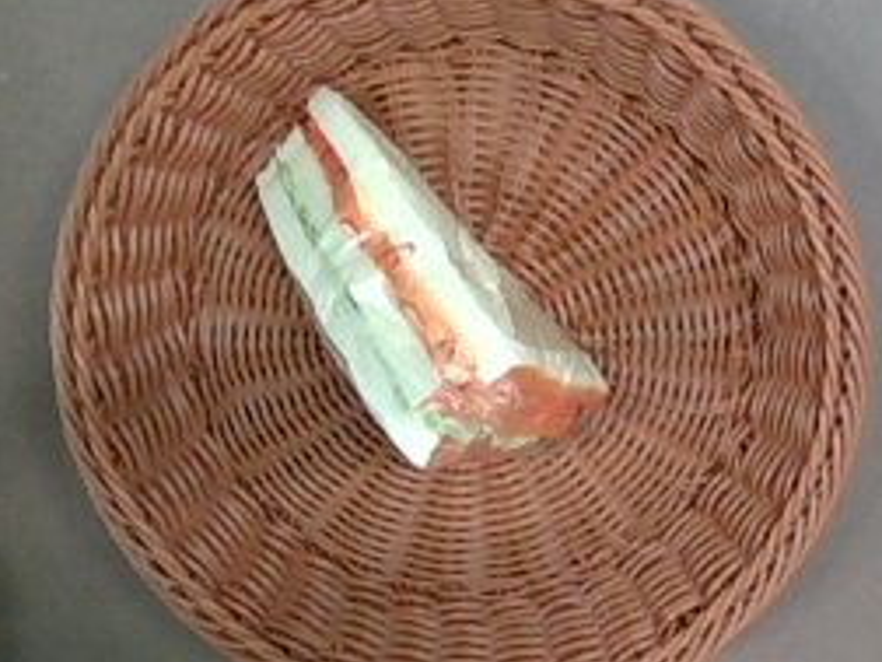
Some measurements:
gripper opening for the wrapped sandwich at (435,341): 6 centimeters
